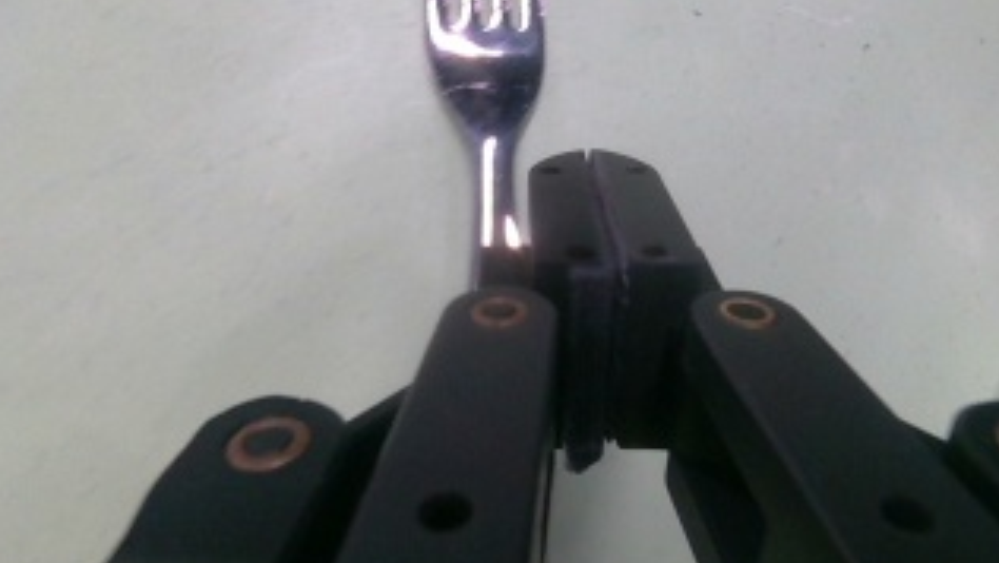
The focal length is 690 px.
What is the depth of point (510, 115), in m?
0.139
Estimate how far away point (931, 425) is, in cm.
14.6
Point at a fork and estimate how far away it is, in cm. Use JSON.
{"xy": [485, 4], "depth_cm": 14.2}
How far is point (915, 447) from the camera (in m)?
0.061
